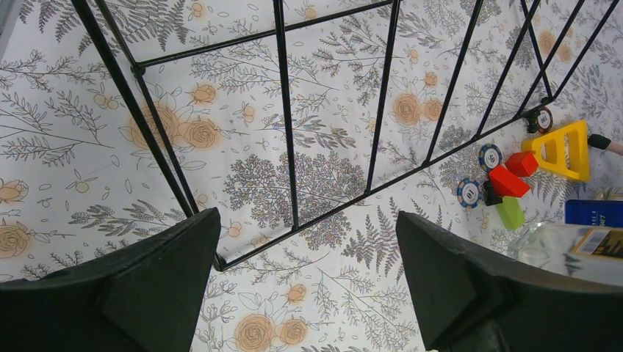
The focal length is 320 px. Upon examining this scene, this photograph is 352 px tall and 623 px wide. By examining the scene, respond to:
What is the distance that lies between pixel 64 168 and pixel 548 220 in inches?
23.68

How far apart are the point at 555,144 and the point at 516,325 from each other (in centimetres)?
50.7

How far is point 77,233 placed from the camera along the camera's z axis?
0.264m

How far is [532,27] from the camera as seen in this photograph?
0.466 m

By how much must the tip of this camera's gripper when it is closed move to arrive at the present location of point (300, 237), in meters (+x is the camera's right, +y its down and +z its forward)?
(-0.011, 0.043, 0.183)

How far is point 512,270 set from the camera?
7.6 cm

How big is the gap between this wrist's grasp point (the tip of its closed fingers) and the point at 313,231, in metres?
0.192

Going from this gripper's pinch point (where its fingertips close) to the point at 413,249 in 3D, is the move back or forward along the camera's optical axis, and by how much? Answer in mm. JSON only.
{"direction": "back", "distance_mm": 22}

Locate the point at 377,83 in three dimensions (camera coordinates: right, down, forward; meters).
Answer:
(0.076, -0.113, 0.371)

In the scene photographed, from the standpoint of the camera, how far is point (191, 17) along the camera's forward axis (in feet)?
0.988

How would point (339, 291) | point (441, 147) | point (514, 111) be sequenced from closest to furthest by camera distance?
point (339, 291) < point (441, 147) < point (514, 111)

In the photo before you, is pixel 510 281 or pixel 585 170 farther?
pixel 585 170

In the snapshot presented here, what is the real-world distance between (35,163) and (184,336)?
243 millimetres

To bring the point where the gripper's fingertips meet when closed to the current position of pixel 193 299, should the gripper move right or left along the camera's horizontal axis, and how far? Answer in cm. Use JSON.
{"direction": "left", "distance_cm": 4.3}

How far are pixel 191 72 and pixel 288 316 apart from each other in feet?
0.856

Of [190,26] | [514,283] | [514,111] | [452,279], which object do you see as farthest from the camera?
[514,111]

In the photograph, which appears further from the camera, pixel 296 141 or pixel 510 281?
pixel 296 141

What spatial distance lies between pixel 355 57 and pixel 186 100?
7.56 inches

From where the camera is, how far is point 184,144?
296mm

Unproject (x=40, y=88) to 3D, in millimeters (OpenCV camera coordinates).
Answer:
(-226, -75, 258)

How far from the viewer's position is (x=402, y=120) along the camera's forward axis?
381mm

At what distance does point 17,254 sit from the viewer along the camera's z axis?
25.0cm

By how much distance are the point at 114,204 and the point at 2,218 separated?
0.077m

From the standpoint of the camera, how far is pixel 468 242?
10.2cm

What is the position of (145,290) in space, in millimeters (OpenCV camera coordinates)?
(-45, 30, 84)

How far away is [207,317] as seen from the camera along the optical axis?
11.71 inches

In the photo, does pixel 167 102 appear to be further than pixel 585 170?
No
